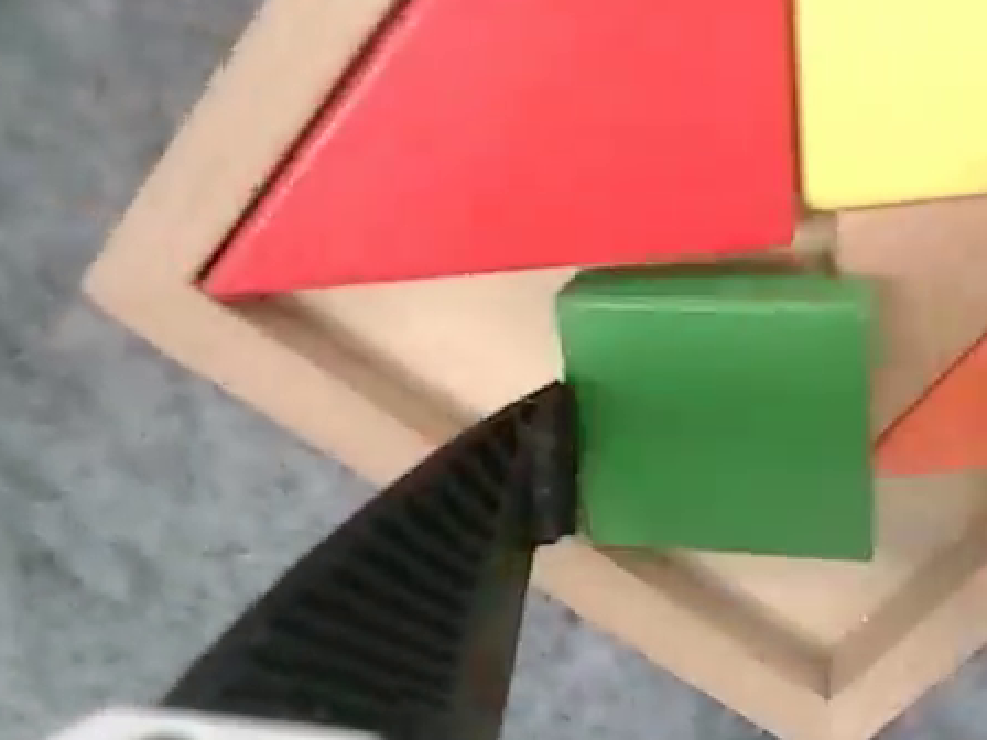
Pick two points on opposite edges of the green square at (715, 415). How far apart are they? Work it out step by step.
Actual size ≈ 3.9 cm
Edge pixels: (713, 548), (719, 266)
Apparent size = √((719 - 713)² + (548 - 266)²) = 282 px
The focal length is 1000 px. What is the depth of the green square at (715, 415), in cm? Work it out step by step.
Depth = focal length · actual size / apparent size = 1000 · 3.9 / 282 = 13.8 cm
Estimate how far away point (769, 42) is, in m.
0.12
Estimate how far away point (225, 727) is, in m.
0.08
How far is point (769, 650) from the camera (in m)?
0.15
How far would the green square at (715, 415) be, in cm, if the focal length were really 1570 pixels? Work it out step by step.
Depth = focal length · actual size / apparent size = 1570 · 3.9 / 282 = 21.7 cm
